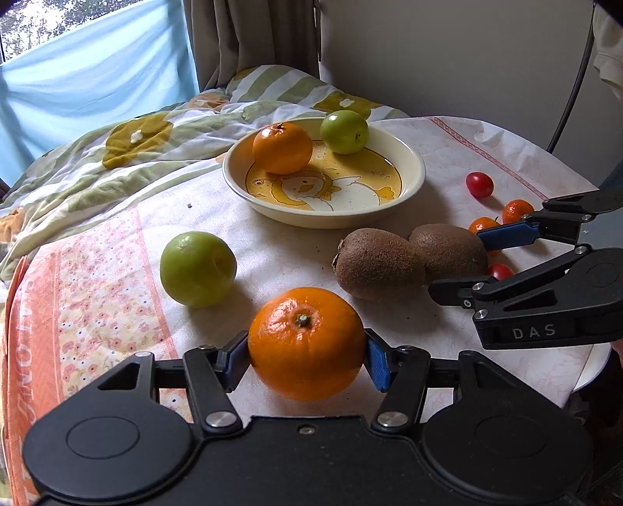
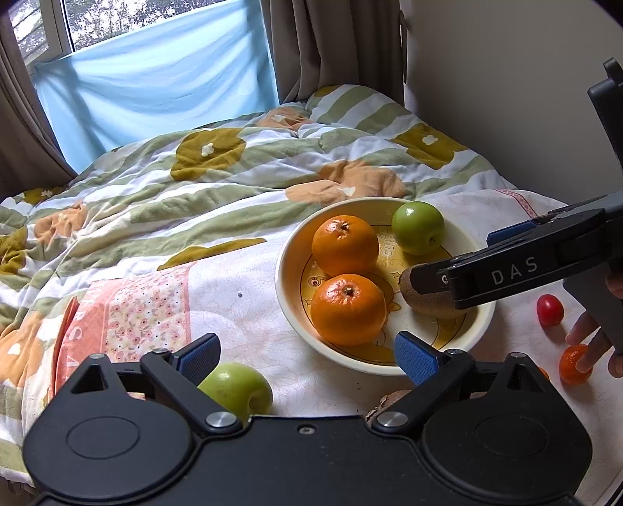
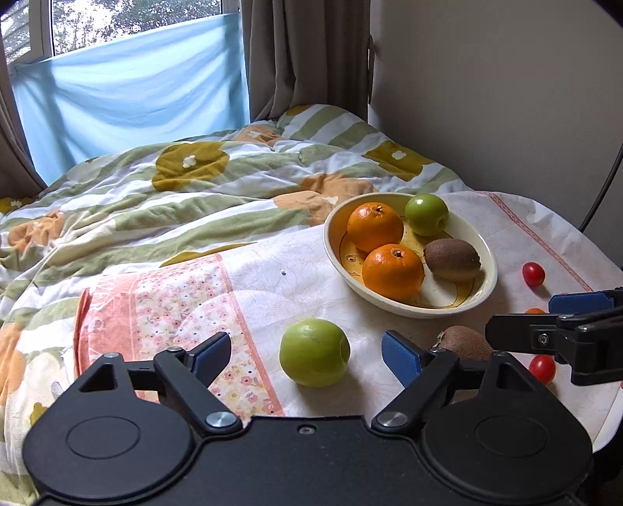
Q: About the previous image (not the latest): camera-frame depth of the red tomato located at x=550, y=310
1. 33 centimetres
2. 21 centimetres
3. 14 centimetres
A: 2.
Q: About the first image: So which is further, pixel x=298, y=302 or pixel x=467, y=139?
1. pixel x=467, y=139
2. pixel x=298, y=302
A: 1.
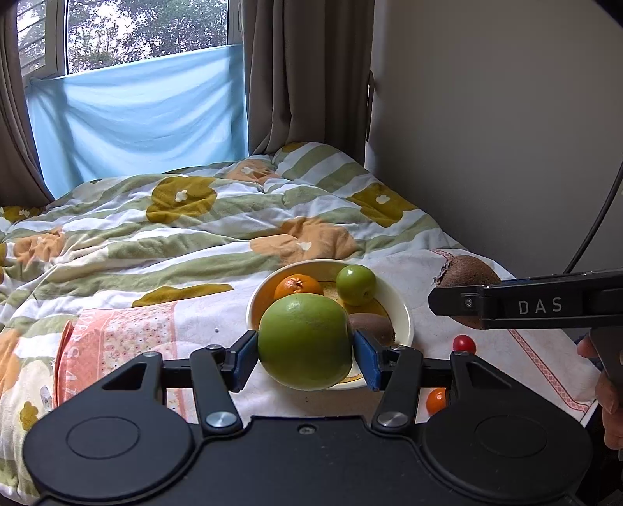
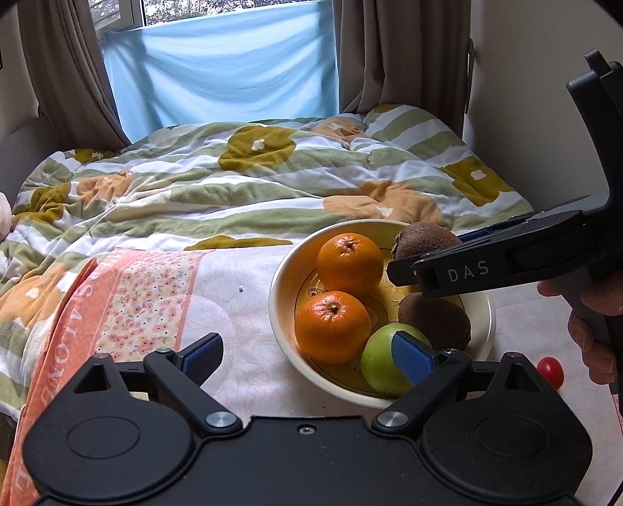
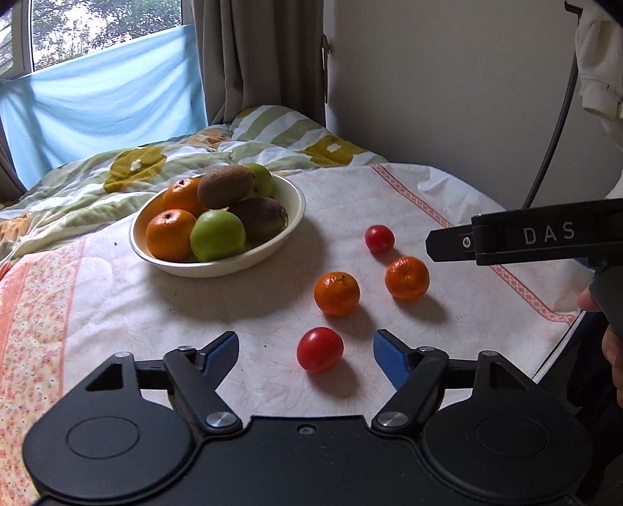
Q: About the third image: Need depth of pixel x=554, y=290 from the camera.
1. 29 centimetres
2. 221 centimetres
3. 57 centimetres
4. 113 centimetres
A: 1.
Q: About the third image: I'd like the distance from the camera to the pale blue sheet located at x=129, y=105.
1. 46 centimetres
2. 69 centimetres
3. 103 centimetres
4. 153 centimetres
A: 3.
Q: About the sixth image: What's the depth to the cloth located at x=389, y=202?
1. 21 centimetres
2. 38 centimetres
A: 2.
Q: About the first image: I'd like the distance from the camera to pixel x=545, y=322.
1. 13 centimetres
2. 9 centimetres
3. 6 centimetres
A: 2.
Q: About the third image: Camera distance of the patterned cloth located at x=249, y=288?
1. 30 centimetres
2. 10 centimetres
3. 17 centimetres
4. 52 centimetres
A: 1.
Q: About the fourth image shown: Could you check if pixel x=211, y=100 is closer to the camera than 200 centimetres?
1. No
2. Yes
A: 2.
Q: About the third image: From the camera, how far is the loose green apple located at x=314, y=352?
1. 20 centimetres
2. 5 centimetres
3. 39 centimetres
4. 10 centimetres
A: 1.
